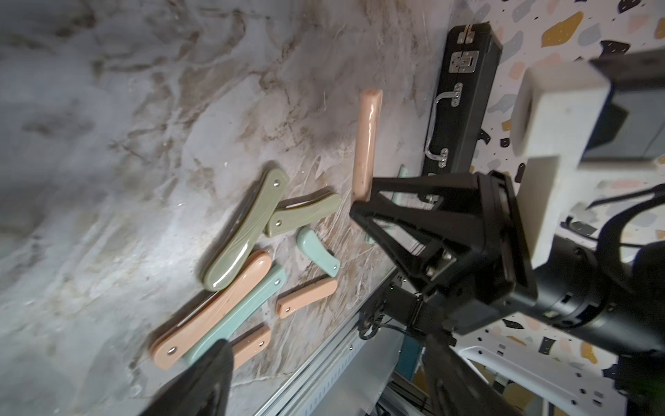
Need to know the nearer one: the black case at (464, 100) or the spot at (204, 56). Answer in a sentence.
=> The spot at (204, 56) is closer.
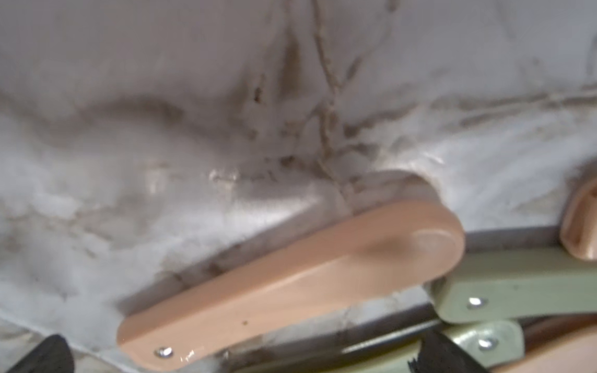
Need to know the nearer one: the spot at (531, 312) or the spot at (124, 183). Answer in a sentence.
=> The spot at (124, 183) is closer.
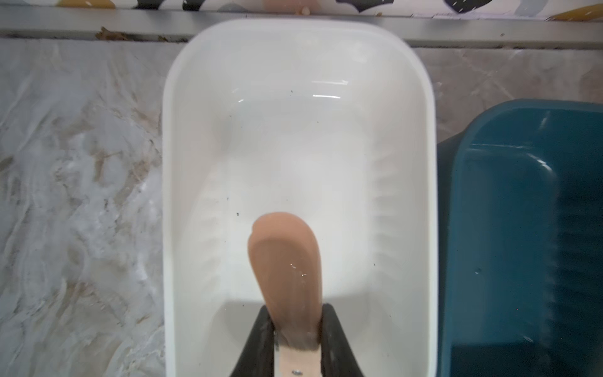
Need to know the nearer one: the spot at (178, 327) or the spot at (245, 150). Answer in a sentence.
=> The spot at (178, 327) is closer.
